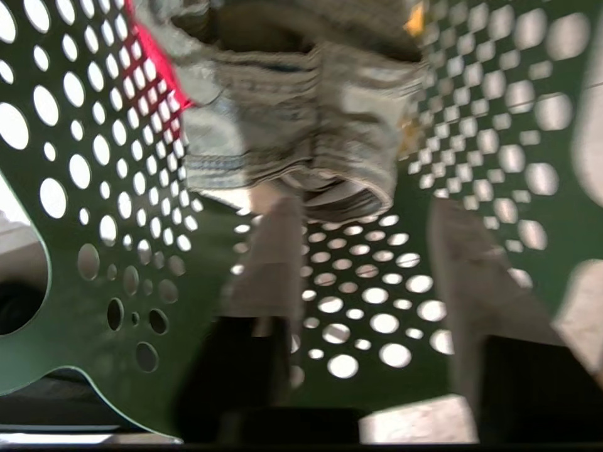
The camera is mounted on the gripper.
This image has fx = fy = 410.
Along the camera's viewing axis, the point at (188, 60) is 29 cm out.
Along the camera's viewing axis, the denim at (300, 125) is 34 cm out.
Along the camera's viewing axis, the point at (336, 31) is 30 cm out.
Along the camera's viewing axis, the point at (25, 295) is 56 cm out.
